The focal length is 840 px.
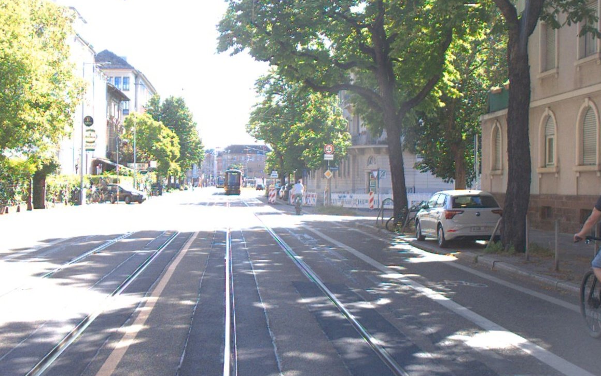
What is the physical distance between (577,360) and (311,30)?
2479 cm

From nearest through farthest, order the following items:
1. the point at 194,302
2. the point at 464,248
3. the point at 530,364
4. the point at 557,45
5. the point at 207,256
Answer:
1. the point at 530,364
2. the point at 194,302
3. the point at 207,256
4. the point at 464,248
5. the point at 557,45

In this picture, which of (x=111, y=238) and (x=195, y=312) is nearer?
(x=195, y=312)

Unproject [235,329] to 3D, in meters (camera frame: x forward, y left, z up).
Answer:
(9.24, 0.72, -1.48)

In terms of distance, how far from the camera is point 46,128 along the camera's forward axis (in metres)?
36.5

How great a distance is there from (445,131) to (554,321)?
35.7 meters

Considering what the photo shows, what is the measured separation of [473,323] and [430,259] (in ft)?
29.6

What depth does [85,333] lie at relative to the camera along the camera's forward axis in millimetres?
8512

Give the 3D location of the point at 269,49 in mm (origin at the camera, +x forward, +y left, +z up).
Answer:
(36001, 1330, 5669)

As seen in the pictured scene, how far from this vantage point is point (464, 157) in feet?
156

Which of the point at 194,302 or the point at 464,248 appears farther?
the point at 464,248

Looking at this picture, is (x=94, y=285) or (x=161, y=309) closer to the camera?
(x=161, y=309)

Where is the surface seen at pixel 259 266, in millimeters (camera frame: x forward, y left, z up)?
(15870, 790, -1421)

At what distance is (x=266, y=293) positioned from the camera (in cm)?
1188

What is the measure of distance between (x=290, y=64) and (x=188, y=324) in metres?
22.6

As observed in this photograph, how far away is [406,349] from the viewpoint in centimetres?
818

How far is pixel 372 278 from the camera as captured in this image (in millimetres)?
14356

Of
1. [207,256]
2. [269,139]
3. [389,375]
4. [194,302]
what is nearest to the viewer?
[389,375]

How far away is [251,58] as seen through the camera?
3251 centimetres

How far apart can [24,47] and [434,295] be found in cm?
2549

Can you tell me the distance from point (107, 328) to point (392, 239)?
1783 centimetres

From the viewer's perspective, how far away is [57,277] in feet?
43.0

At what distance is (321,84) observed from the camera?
1323 inches
